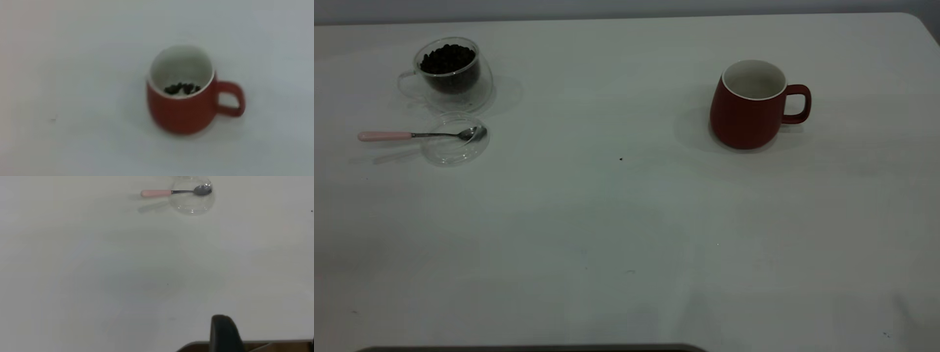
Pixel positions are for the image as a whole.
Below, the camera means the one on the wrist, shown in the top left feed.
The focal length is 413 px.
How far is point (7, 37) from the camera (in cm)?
63.3
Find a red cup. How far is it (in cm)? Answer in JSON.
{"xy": [181, 106], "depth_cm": 47.7}
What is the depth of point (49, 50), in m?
0.62
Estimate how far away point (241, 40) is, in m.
0.61
